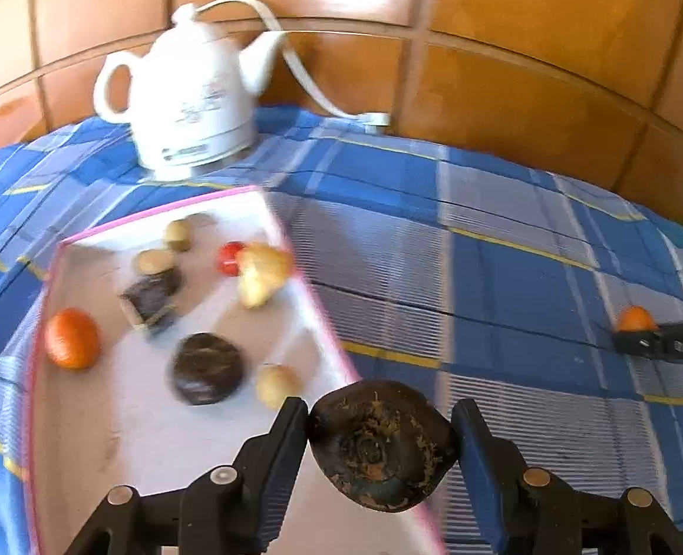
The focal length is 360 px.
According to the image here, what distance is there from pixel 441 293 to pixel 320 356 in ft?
0.364

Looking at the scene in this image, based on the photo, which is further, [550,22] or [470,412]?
[550,22]

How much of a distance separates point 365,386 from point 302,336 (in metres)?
0.120

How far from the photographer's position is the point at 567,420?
19.1 centimetres

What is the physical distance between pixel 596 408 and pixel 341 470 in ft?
0.682

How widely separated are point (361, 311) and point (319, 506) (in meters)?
0.134

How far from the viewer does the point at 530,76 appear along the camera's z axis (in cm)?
41.0

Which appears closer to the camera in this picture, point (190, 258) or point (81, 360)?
point (81, 360)

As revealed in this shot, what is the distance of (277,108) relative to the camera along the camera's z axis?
517 mm

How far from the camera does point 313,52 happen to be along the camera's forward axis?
0.454m

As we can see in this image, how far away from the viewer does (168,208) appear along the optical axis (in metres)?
0.281

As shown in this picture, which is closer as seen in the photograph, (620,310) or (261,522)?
(261,522)

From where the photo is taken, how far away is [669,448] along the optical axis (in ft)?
0.542

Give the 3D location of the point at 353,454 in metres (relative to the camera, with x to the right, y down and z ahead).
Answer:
(0.003, 0.052, 0.098)

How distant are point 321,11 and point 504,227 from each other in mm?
385

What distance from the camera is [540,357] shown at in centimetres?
23.0

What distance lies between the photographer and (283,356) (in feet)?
0.700

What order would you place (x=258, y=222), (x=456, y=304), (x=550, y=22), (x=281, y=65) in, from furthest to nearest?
(x=281, y=65) → (x=550, y=22) → (x=258, y=222) → (x=456, y=304)

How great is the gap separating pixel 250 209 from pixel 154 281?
122mm

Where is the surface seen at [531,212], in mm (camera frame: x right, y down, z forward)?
(219, -80, 378)

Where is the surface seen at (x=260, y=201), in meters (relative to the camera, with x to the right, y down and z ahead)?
(-0.066, -0.062, 0.286)

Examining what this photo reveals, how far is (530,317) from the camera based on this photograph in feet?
0.853

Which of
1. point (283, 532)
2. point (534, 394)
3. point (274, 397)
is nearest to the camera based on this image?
point (283, 532)
